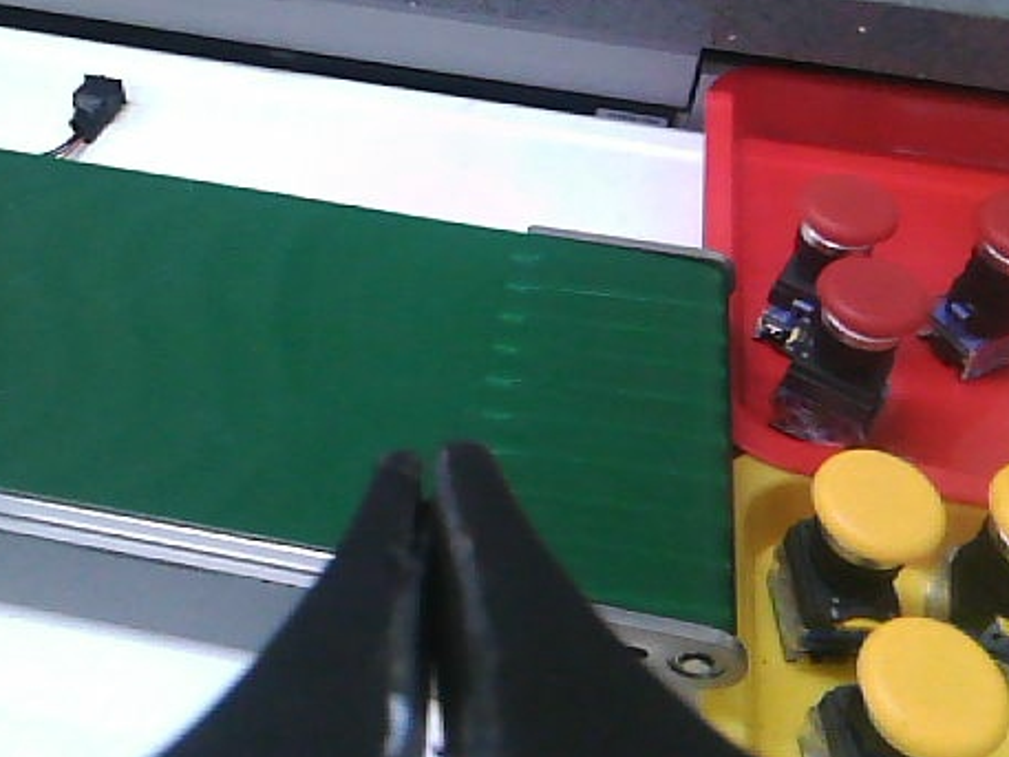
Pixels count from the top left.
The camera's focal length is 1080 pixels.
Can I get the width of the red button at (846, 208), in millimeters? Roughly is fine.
The red button at (846, 208): about 36 mm.
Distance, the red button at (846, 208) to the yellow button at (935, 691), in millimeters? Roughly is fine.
It comes to 190 mm.
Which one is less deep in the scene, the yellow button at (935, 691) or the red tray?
The yellow button, by the look of it.
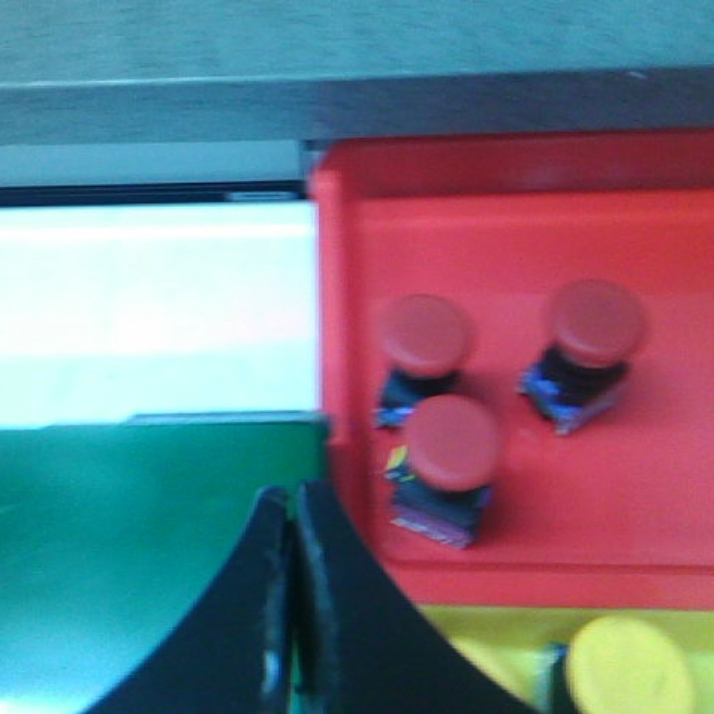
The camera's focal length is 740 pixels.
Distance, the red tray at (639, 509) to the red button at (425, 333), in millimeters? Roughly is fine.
It comes to 131 mm.
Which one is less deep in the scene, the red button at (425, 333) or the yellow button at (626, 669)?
The yellow button, by the look of it.
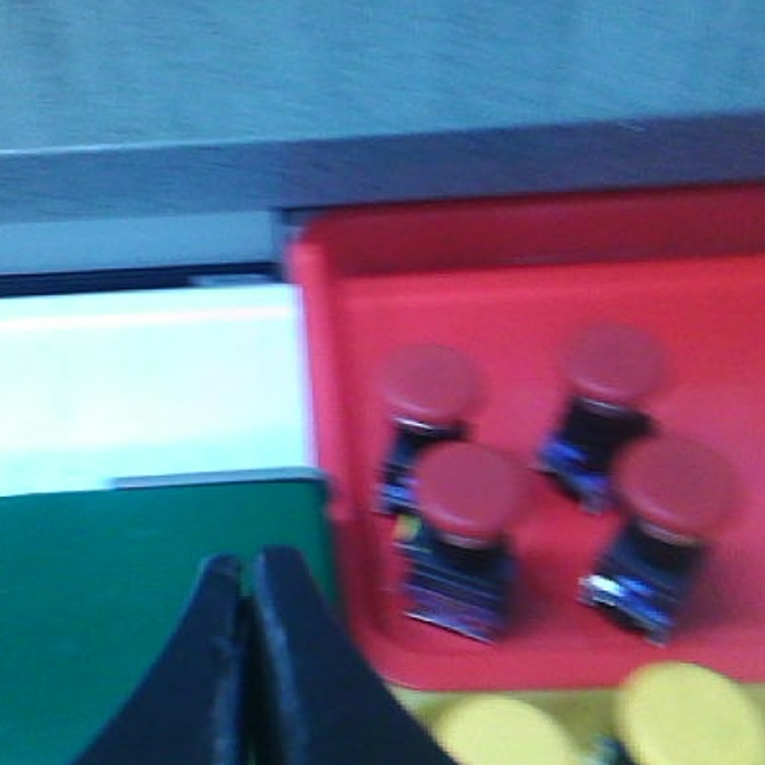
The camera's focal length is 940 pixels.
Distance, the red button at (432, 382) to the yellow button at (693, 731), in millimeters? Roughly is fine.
It comes to 139 mm.
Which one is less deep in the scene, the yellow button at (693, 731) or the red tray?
The yellow button, by the look of it.
